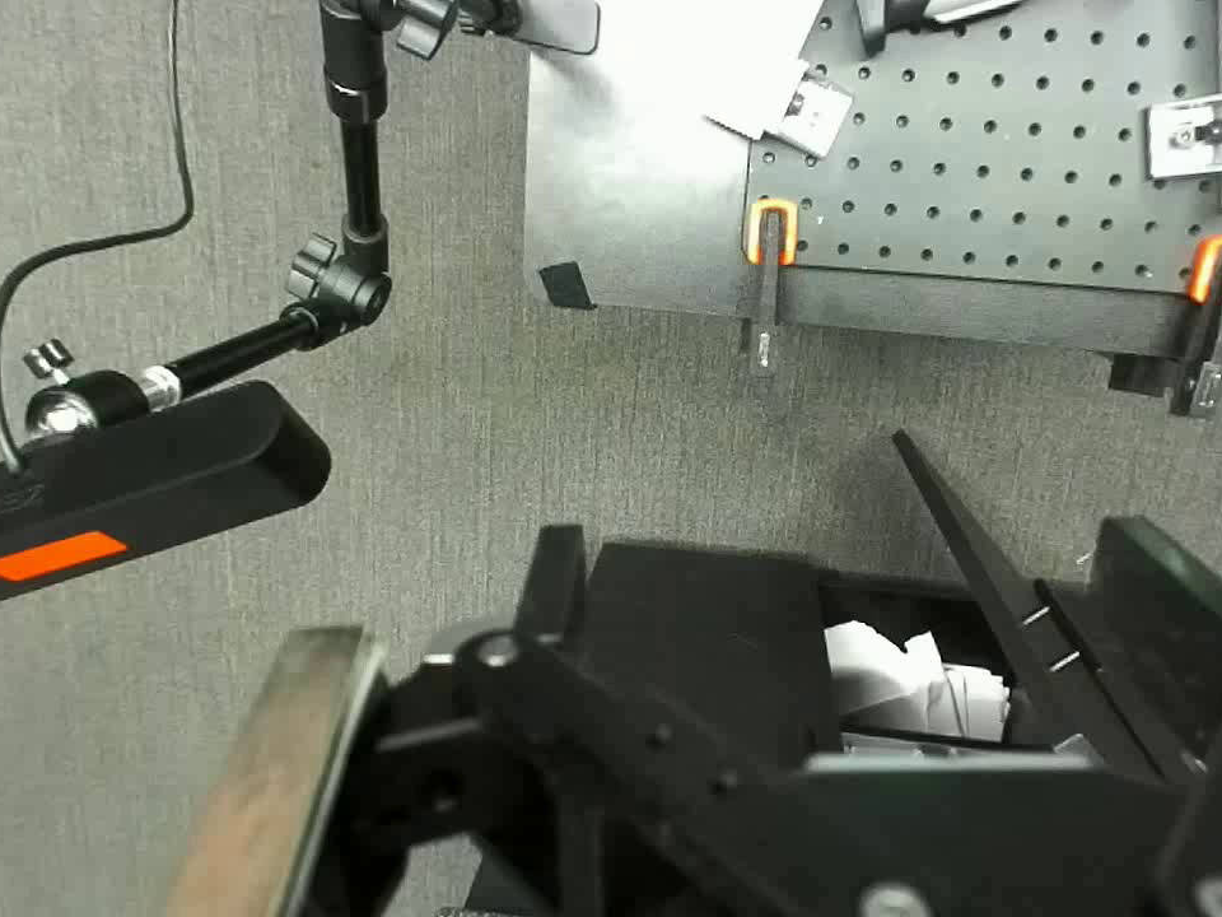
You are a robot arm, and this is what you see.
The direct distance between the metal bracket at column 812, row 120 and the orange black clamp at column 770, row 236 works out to 0.074 metres.
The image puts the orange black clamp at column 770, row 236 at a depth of 0.593 metres.
